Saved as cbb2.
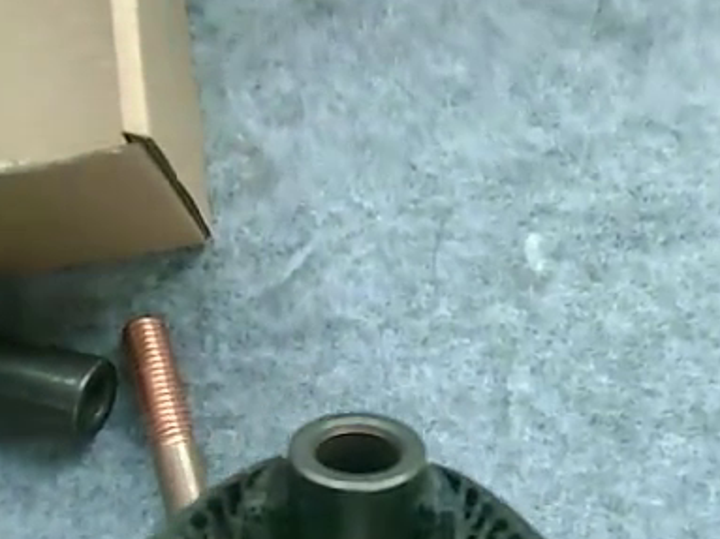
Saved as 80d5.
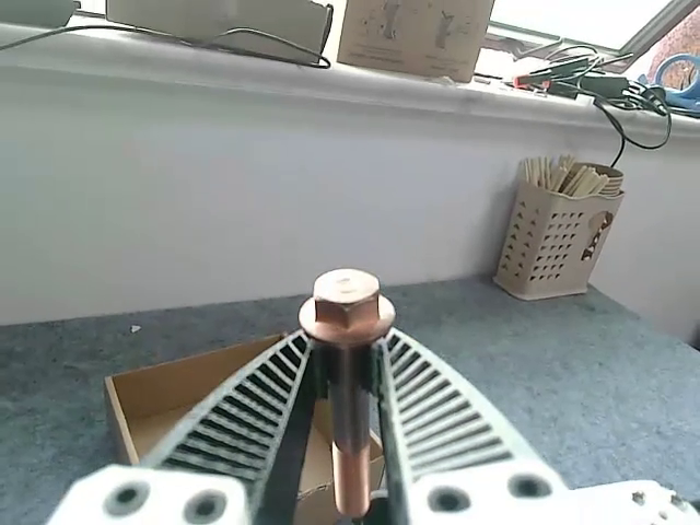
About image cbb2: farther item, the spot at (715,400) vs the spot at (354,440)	the spot at (715,400)
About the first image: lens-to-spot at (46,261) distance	0.192 metres
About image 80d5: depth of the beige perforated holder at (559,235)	0.631 metres
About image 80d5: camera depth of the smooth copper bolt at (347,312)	0.097 metres
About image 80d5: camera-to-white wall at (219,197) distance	0.492 metres
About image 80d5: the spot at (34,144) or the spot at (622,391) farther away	the spot at (622,391)
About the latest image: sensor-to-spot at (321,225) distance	0.559 metres
